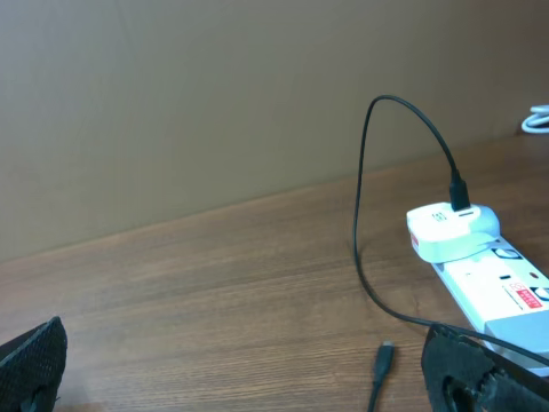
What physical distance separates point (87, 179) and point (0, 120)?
171 millimetres

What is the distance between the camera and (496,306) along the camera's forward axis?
283 millimetres

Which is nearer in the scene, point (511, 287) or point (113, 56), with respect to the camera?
point (511, 287)

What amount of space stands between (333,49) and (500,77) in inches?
9.47

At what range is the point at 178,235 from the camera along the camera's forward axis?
0.604 meters

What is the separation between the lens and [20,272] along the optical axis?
65.7 centimetres

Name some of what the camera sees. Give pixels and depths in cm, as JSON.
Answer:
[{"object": "socket", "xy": [506, 280], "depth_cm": 30.2}]

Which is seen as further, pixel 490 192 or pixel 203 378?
pixel 490 192

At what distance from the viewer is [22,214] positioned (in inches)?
26.78

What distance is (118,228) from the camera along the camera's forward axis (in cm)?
68.7

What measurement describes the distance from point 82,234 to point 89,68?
0.319 m

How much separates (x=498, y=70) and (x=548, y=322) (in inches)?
16.25

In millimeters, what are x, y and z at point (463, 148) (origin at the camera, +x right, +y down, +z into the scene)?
(286, -88, 585)

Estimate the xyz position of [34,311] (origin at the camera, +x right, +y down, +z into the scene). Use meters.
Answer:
(-0.351, 0.155, 0.513)

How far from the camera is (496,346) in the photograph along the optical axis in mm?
267

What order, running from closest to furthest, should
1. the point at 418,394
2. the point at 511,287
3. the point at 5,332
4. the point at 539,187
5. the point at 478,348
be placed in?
the point at 478,348
the point at 418,394
the point at 511,287
the point at 539,187
the point at 5,332

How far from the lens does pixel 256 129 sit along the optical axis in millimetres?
592

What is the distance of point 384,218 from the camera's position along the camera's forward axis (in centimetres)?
47.7
